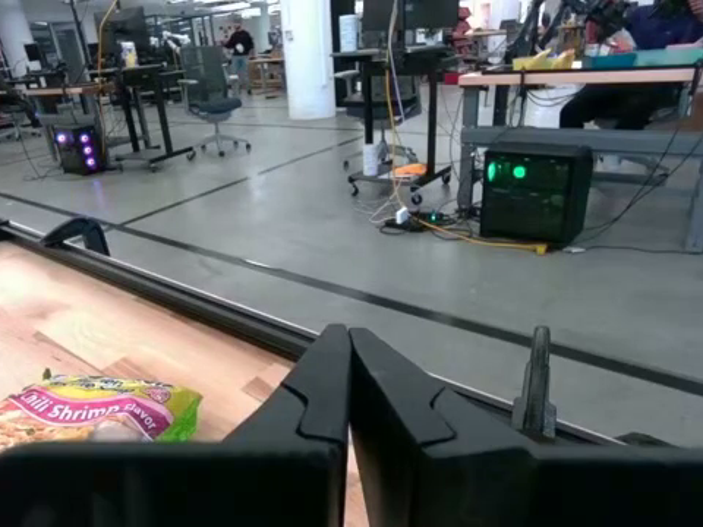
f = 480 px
The range from the camera to pixel column 257, row 163 is 4.89 m.
The range from the camera to pixel column 491, row 229 is 2.90 m.
The range from the camera to pixel column 570, row 176 is 2.58 m.
